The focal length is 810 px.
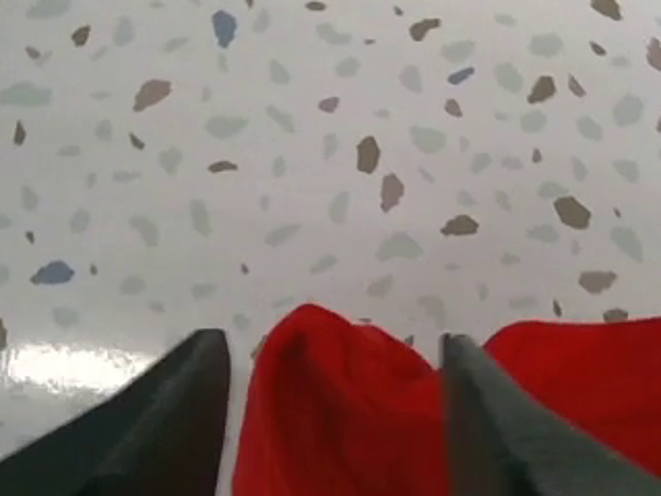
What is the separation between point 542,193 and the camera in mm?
422

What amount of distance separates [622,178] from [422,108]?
11.5 centimetres

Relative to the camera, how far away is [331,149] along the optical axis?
418 mm

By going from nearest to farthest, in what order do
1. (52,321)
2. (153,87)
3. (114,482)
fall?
(114,482) → (52,321) → (153,87)

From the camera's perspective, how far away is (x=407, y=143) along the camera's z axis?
422mm

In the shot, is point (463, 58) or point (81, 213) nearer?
point (81, 213)

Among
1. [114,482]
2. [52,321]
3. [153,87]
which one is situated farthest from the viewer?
[153,87]

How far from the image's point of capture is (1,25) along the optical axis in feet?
1.376

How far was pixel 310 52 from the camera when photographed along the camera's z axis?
43.0 cm

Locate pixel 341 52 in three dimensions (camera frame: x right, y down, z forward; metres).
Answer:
(0.006, -0.105, 0.431)

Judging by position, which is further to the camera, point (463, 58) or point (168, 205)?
point (463, 58)

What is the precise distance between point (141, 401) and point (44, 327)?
299 millimetres

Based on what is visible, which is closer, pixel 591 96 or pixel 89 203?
pixel 89 203

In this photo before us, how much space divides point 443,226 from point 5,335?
21.8 centimetres

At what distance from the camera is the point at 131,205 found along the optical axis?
40.4cm

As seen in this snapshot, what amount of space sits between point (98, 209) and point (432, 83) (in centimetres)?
18.5

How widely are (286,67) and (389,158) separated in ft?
0.241

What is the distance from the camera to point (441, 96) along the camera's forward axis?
0.430 metres

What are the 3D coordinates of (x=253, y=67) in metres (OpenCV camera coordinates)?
(-0.040, -0.096, 0.425)

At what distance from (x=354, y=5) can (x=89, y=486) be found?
39.1cm

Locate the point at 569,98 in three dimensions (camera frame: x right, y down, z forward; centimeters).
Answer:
(13.2, -8.3, 43.6)

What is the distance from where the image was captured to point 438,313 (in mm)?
403

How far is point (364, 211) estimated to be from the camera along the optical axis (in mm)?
412
